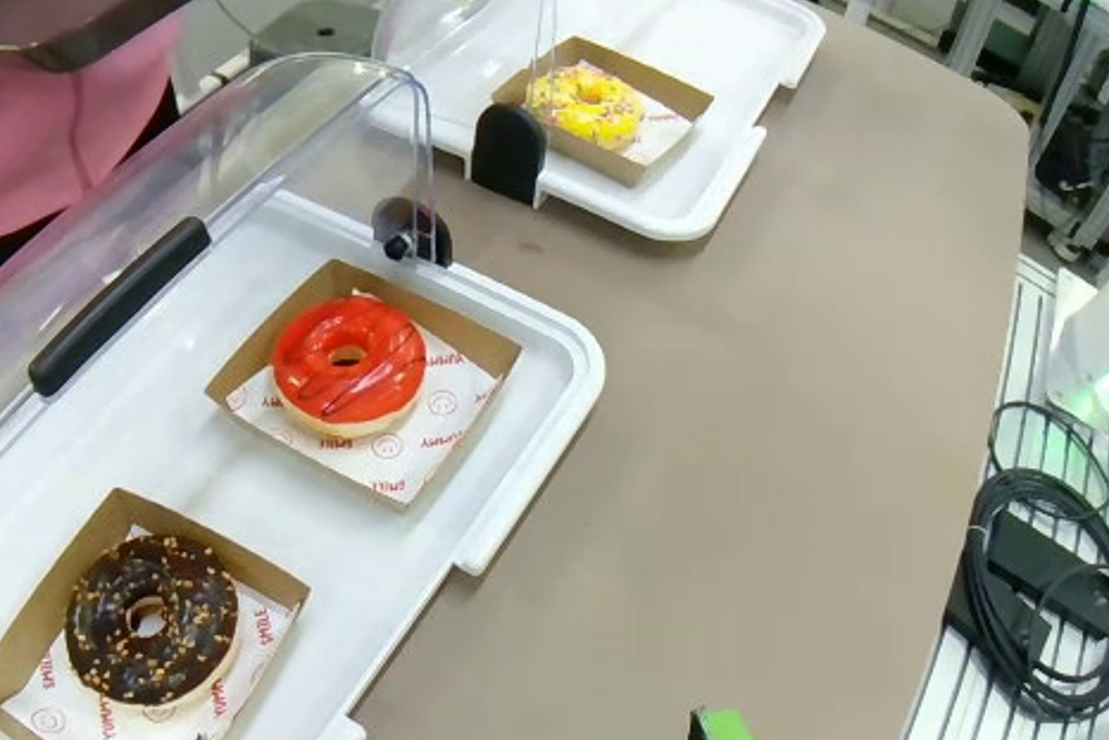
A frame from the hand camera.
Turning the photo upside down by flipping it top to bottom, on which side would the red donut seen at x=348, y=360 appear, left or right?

Left

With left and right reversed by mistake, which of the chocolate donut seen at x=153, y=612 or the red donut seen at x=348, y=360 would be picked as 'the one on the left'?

The red donut

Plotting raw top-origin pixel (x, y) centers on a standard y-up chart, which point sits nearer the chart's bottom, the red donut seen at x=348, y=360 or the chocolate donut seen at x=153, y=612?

The red donut

